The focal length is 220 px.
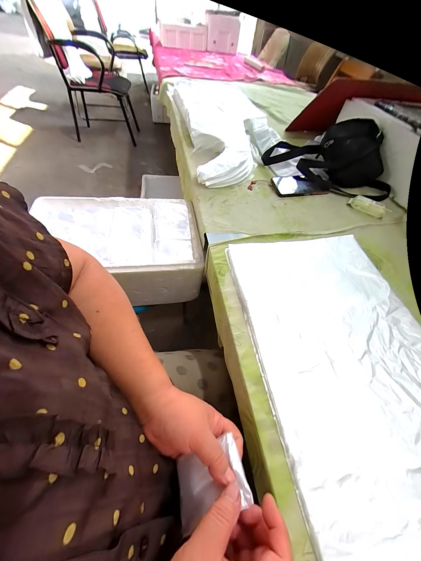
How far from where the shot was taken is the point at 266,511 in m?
0.210

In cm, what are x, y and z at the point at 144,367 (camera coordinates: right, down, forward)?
(-8.1, 10.7, 26.7)

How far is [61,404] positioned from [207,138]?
0.794 metres

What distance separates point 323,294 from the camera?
397mm

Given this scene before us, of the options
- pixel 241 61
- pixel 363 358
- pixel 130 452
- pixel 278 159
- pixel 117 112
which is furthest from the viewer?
pixel 117 112

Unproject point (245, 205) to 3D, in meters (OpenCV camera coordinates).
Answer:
(0.091, -0.195, 0.570)

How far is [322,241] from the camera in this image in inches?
19.37

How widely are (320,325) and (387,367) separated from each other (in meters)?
0.112

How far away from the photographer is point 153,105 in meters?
2.289

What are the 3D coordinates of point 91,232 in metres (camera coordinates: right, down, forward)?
(-0.284, -0.115, 0.523)

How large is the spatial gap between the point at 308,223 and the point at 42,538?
0.606 m

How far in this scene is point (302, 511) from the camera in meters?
0.235

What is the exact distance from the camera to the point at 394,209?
1.958ft

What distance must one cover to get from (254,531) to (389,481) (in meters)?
0.170

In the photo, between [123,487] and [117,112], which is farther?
[117,112]

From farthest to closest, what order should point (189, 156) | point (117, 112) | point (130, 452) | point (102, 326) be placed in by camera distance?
point (117, 112) → point (189, 156) → point (102, 326) → point (130, 452)

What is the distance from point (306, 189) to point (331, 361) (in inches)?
20.16

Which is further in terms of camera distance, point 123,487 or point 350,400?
point 350,400

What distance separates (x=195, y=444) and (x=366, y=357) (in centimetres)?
28.9

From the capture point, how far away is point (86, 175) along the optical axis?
1794 millimetres

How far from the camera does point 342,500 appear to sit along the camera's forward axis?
24.0 cm

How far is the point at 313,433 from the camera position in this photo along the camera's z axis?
0.280m

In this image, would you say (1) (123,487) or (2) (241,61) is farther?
(2) (241,61)
